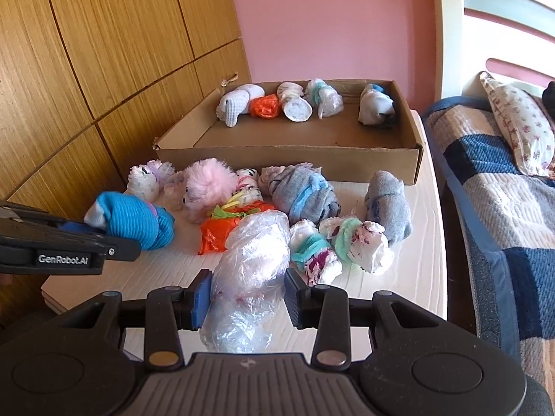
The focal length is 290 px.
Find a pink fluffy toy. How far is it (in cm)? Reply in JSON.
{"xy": [211, 183], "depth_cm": 27.1}
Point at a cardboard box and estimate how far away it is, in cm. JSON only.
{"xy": [349, 150], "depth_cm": 26.2}
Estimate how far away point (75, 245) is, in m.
0.14
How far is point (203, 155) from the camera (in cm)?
32.8
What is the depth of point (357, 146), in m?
0.34
